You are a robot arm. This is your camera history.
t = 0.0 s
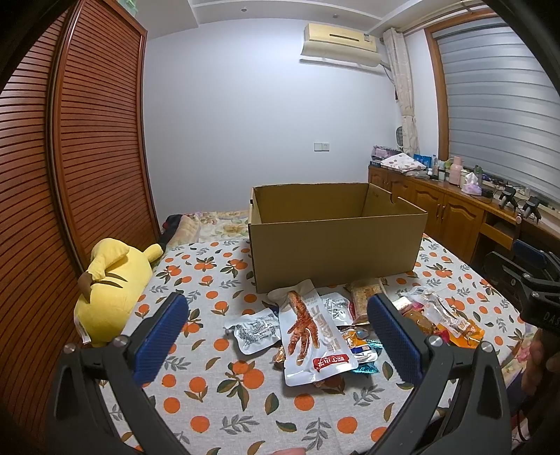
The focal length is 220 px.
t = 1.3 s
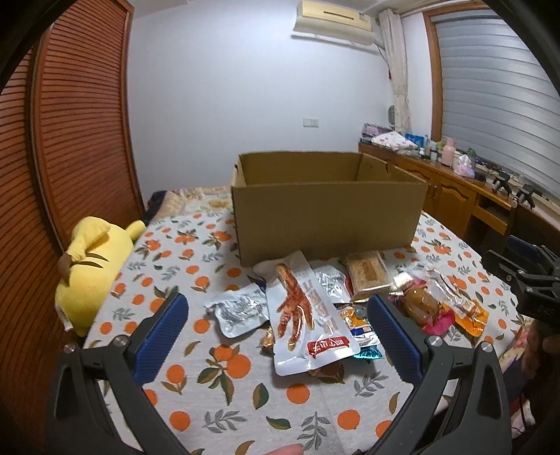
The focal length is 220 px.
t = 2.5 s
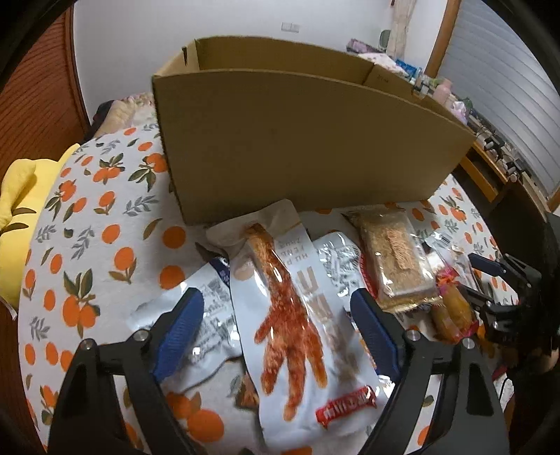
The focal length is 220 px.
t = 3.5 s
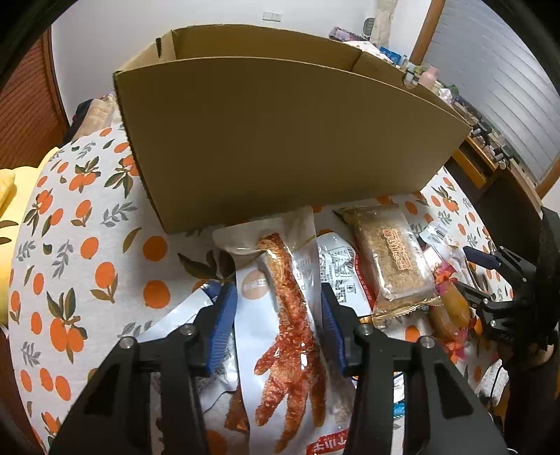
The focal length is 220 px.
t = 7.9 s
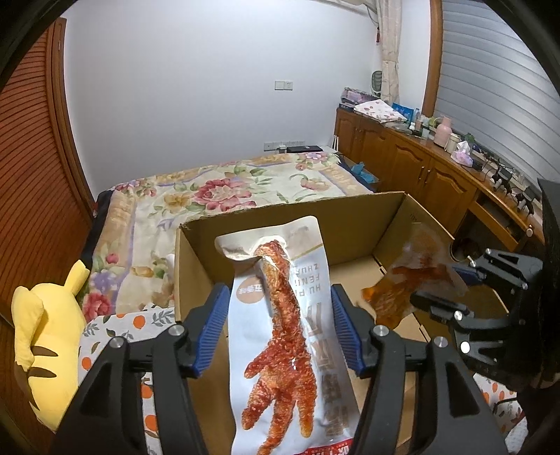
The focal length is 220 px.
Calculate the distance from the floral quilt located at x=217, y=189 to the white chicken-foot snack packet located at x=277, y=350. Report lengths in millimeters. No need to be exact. About 966 millimetres
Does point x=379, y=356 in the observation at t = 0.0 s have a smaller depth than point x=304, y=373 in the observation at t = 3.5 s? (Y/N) N
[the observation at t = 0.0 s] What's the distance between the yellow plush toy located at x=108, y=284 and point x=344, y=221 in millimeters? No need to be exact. About 561 millimetres
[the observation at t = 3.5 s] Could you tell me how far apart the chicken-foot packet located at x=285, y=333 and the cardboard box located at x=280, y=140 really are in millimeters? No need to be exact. About 102 millimetres
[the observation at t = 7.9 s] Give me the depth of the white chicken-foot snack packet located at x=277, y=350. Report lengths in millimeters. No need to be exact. About 117 millimetres
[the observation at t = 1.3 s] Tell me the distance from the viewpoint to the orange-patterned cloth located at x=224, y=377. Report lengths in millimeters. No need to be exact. About 162 millimetres
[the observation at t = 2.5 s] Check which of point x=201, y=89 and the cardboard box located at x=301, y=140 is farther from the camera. The cardboard box located at x=301, y=140
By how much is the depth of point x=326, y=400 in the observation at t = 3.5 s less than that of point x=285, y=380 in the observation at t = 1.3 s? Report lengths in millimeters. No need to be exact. 77 millimetres
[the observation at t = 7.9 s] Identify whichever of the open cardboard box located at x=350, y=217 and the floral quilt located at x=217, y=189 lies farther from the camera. The floral quilt
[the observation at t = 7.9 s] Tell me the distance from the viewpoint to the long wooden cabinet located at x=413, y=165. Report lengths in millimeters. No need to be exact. About 1228 millimetres
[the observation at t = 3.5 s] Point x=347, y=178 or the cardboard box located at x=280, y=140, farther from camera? Point x=347, y=178
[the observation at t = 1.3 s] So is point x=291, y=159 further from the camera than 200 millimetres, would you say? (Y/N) Y
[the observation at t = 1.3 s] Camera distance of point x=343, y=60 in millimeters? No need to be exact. About 1664 millimetres
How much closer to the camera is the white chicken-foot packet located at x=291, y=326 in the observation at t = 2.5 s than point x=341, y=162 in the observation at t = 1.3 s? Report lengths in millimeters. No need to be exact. 364 millimetres
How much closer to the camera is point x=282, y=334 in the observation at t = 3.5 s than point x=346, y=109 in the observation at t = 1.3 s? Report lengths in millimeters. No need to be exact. 1853 millimetres
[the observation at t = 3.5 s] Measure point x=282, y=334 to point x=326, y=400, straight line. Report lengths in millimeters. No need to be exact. About 46 millimetres
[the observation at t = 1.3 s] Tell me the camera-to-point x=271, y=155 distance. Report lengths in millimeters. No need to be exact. About 450 millimetres
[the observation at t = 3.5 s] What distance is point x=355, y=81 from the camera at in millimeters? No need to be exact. About 81 millimetres
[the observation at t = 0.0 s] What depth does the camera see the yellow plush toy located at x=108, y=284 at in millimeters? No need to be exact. About 412 millimetres
